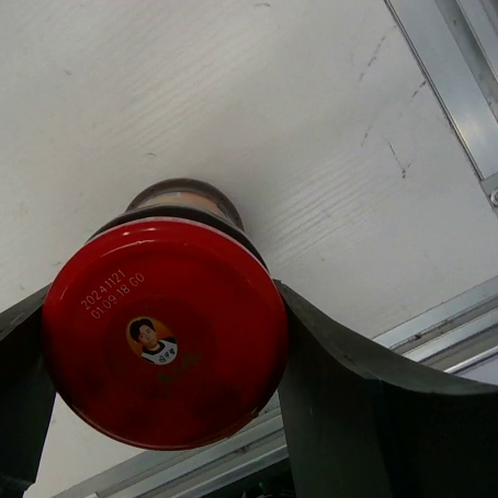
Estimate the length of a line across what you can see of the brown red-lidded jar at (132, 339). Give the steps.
Physical span ≈ 6.4 cm
Edge pixels: (53, 380), (267, 271)
Apparent span = √((267 - 53)² + (380 - 271)²) = 240 px
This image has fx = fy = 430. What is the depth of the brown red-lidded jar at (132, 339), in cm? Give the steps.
Distance from the camera = focal length × physical span / apparent span = 430 × 6.4 / 240 = 11.5 cm
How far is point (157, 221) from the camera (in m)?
0.109
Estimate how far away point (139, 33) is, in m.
0.234
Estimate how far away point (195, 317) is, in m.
0.111
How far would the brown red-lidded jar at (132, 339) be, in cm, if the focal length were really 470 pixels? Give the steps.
Distance from the camera = focal length × physical span / apparent span = 470 × 6.4 / 240 = 12.5 cm
